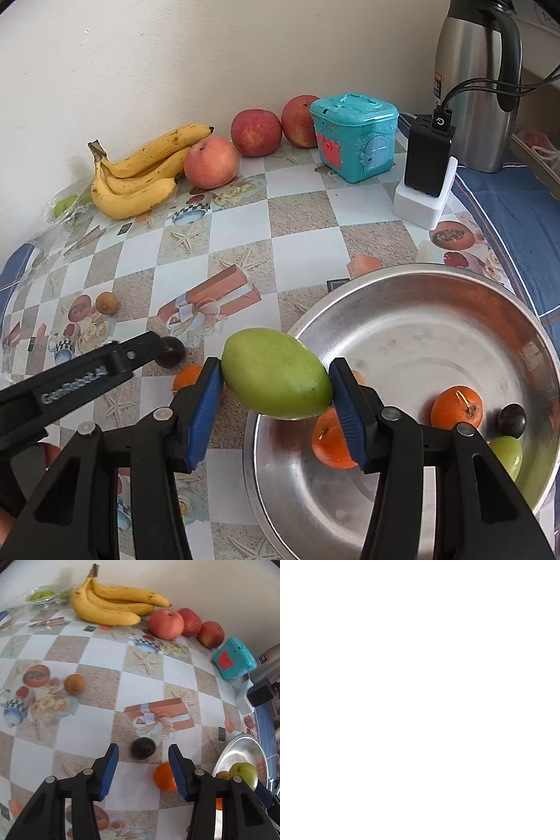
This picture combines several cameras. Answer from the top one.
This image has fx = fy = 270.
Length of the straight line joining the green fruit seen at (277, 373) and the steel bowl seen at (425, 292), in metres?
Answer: 0.136
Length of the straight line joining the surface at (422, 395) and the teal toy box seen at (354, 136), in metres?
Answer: 0.235
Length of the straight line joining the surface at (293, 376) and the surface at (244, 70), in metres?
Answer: 0.424
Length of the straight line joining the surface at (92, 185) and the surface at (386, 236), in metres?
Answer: 0.480
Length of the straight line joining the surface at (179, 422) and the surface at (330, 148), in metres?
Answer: 0.286
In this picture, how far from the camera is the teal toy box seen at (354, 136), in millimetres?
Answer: 225
